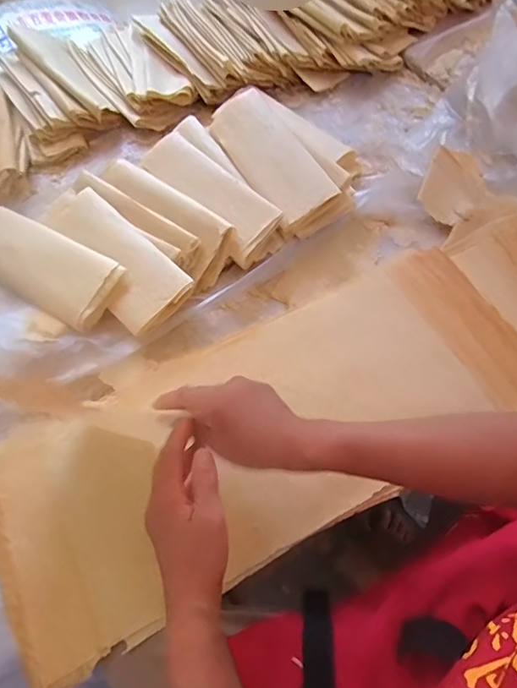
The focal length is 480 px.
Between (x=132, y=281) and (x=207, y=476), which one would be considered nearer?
(x=207, y=476)

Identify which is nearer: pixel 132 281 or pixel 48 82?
pixel 132 281

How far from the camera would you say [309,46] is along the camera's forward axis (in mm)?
938

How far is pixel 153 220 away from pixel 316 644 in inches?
23.26

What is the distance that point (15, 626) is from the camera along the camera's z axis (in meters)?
0.50

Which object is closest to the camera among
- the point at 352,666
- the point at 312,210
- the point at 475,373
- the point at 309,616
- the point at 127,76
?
the point at 352,666

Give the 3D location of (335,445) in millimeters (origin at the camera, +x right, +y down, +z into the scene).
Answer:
(65, 85, 393)

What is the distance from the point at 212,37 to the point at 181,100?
0.16 metres

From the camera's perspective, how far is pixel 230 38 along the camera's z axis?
3.112 ft

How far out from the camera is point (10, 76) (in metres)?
0.93

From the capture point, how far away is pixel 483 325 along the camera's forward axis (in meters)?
0.63

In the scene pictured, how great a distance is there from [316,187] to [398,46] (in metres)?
0.46

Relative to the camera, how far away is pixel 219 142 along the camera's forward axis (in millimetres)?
820

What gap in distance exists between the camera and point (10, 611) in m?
0.51

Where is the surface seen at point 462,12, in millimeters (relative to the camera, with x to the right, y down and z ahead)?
(427, -690, 1004)

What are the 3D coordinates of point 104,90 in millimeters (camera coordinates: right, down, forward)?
(-280, -465, 929)

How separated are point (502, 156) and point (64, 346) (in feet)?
2.37

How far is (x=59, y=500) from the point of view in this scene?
577 mm

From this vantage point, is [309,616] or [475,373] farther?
[475,373]

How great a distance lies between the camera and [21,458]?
0.60m

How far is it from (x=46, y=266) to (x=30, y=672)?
493mm

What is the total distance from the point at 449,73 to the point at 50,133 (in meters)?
0.74

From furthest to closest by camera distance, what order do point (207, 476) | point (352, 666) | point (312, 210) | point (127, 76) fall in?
1. point (127, 76)
2. point (312, 210)
3. point (352, 666)
4. point (207, 476)
